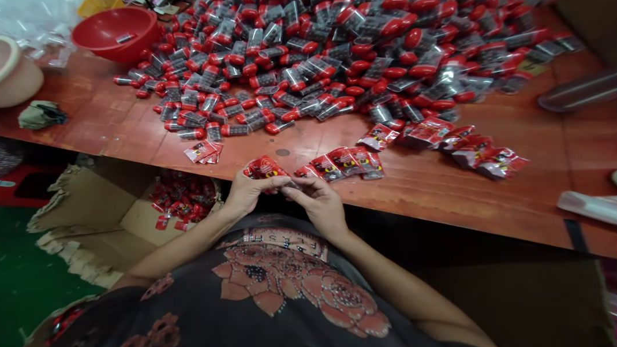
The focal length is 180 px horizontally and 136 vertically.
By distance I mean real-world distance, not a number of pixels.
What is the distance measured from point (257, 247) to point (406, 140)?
42.1 centimetres

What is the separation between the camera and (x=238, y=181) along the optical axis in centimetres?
28.6

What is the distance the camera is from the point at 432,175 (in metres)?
0.484

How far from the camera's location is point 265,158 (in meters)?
0.280

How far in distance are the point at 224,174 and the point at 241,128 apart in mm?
156

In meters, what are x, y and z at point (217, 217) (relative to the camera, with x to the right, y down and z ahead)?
(-0.140, 0.093, 0.264)

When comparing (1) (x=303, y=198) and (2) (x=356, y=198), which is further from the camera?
(2) (x=356, y=198)

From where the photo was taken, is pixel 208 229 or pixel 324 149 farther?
pixel 324 149

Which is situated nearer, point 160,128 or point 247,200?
point 247,200

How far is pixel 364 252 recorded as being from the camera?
1.046 feet

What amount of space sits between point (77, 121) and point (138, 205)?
50.8 cm

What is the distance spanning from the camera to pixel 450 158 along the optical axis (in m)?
0.499

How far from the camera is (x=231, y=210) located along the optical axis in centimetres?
26.8

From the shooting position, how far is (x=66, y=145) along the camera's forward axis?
1.085 ft

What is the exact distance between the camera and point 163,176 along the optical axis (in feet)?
2.247

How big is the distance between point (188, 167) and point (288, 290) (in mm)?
370

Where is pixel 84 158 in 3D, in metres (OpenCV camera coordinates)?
(-0.778, -0.065, 0.424)

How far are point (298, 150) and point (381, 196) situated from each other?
0.684ft

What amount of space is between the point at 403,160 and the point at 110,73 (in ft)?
3.006

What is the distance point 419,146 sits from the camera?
48.6 centimetres

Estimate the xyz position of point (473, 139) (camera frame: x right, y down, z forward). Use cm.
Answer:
(30.8, -9.3, 48.5)
